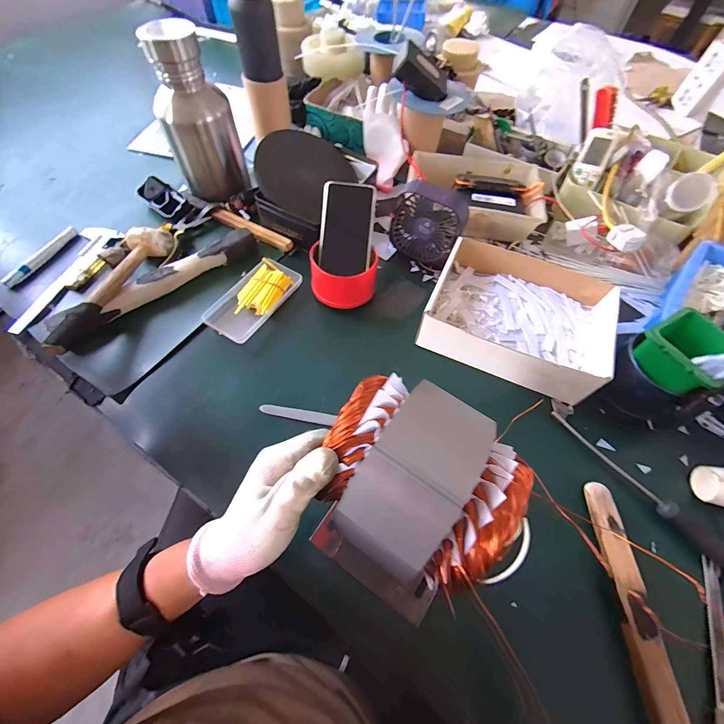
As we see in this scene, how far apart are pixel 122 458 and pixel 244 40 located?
49.81 inches

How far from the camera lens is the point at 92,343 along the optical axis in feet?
1.63

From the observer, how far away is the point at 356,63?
32.47 inches

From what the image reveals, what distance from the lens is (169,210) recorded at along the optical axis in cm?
61.4

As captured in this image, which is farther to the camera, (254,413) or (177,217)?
(177,217)

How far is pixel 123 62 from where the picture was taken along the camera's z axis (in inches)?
33.41

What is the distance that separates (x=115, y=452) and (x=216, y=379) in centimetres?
103.0

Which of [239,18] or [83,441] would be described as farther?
[83,441]

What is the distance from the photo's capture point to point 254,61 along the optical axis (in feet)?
2.03

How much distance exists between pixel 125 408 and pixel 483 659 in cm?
52.3

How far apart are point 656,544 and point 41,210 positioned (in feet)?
3.57

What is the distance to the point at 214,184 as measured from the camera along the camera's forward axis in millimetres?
638

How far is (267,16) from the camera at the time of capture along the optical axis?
582mm

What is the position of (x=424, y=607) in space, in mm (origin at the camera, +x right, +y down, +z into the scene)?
(61, 241, 335)

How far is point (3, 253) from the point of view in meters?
0.59

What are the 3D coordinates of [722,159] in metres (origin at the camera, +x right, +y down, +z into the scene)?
(0.632, -0.355, 0.599)

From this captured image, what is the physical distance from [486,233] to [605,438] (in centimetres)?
40.0

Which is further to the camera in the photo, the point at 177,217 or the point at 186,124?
the point at 177,217

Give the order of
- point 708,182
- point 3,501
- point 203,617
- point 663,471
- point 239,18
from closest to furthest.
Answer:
1. point 203,617
2. point 663,471
3. point 708,182
4. point 239,18
5. point 3,501

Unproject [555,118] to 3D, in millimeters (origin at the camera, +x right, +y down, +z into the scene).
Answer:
(452, -568, 797)

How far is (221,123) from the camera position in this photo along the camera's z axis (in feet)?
1.88

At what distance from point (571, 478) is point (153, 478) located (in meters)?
1.25

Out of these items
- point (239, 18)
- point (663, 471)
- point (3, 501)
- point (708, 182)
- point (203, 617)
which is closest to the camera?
point (203, 617)
